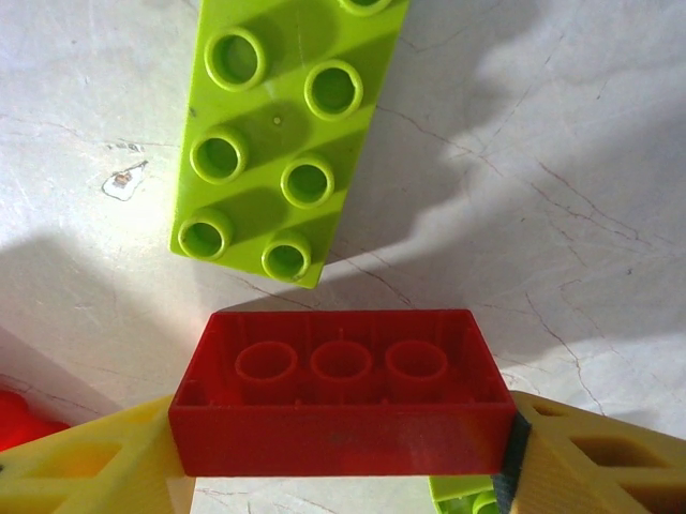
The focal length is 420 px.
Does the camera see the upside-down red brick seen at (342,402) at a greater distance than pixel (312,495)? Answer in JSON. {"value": false}
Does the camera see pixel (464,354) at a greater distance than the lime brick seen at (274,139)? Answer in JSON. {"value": true}
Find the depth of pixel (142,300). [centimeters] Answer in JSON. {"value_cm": 10.2}
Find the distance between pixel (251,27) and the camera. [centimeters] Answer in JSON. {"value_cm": 6.5}
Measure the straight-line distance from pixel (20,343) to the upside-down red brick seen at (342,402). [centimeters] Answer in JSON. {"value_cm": 8.7}
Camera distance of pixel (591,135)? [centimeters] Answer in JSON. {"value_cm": 8.4}
